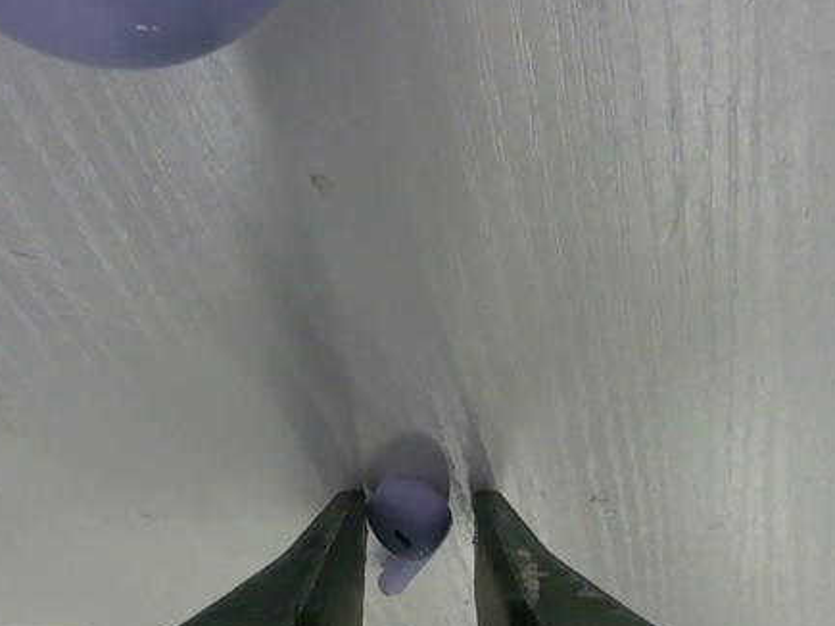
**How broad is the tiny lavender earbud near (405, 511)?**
0.016m

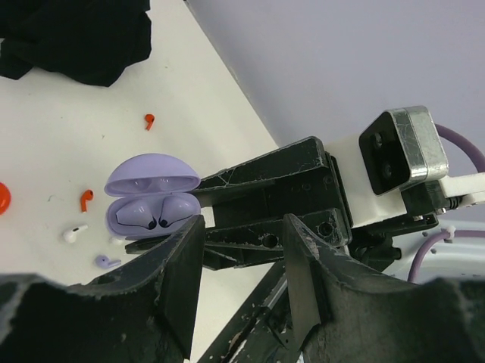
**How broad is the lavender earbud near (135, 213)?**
0.017m

